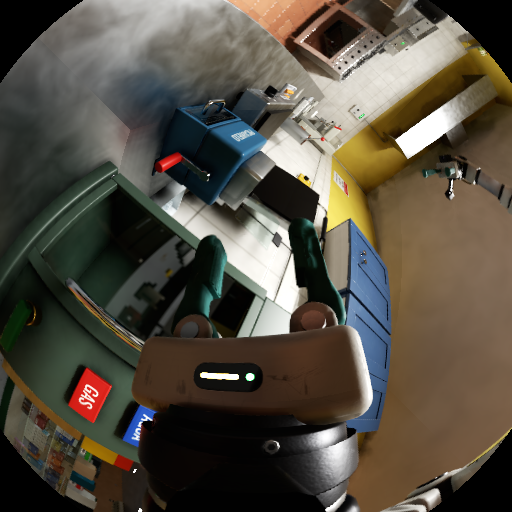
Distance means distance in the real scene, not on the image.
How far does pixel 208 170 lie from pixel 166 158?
8.4 cm

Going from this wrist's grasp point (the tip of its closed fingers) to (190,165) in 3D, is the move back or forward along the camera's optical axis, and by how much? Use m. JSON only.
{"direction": "forward", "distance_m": 0.191}

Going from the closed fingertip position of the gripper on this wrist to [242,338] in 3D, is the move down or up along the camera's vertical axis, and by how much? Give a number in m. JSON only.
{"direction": "down", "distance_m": 0.034}

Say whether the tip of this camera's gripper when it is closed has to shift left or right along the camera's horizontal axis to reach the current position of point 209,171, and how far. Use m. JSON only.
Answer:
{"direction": "left", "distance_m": 0.088}

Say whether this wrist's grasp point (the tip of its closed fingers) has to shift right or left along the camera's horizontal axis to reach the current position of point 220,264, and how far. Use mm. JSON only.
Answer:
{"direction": "left", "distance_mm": 22}

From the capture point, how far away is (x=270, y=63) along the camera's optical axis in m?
0.318

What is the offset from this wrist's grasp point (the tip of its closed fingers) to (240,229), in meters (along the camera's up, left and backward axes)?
(0.111, 0.071, -0.717)

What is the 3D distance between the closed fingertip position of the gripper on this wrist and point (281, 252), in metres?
0.820

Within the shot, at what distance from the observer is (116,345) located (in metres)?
0.141

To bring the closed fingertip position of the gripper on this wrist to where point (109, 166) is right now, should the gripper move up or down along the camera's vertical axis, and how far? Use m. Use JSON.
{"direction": "up", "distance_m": 0.126}

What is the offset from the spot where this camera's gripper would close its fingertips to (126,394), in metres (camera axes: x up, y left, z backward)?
(-0.165, 0.145, -0.008)

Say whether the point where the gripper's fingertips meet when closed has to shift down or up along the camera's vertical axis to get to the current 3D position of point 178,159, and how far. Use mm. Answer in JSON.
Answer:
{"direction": "up", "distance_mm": 173}

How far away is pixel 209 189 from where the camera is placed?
36.4 centimetres

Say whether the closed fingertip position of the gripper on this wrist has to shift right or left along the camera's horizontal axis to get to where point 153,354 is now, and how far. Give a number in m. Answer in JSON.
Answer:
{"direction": "left", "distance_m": 0.034}

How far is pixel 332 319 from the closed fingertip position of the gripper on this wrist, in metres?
0.075

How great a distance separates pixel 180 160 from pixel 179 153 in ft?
0.047

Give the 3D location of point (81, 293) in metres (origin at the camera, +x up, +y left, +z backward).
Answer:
(-0.033, 0.155, -0.111)

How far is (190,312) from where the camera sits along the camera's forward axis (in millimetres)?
81

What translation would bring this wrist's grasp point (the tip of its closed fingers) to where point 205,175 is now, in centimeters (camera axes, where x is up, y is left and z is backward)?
(14.2, 9.5, -19.7)
